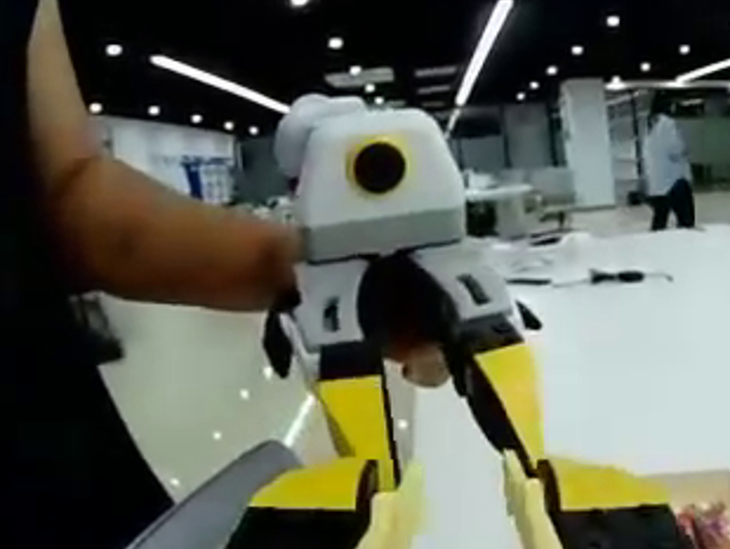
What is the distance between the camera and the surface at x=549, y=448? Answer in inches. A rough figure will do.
~20 inches
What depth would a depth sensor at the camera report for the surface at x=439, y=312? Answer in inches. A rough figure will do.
~9 inches
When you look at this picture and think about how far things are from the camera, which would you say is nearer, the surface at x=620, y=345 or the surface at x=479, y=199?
the surface at x=620, y=345
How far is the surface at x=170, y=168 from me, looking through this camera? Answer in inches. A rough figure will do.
~233 inches
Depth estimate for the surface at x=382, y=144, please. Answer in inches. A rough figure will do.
~9 inches
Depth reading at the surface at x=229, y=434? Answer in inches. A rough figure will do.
~98 inches
